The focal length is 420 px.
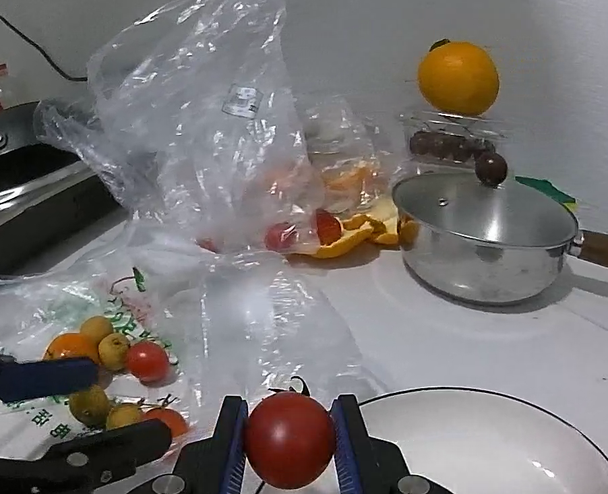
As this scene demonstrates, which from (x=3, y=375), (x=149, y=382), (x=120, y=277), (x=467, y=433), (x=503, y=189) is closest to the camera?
(x=3, y=375)

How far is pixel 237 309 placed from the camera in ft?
0.708

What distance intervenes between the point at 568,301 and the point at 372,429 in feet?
0.794

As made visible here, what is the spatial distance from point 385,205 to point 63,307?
1.087 ft

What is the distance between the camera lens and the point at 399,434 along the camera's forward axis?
188 mm

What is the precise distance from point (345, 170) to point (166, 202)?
0.189 metres

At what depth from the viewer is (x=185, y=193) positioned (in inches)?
14.27

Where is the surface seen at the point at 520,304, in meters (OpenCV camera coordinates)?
(0.181, 0.044, 0.312)

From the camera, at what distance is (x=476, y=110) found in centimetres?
43.5

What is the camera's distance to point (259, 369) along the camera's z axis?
0.634 ft

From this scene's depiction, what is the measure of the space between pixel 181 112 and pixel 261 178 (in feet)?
0.323

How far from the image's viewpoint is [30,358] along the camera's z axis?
0.268 metres

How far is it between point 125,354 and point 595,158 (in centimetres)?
64.2

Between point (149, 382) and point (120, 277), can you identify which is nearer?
point (149, 382)

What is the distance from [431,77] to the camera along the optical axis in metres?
0.433

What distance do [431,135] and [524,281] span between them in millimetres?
250

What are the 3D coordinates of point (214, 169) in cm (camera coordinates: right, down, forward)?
(-7.9, -7.0, 36.1)

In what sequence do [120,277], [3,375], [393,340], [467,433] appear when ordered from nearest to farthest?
[3,375]
[467,433]
[393,340]
[120,277]

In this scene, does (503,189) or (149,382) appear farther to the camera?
(503,189)

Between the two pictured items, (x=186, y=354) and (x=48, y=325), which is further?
(x=48, y=325)

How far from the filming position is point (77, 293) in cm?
31.0

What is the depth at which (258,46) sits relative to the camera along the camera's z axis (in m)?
0.355

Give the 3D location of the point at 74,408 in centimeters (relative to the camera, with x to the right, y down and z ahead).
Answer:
(-13.7, 9.2, 20.6)
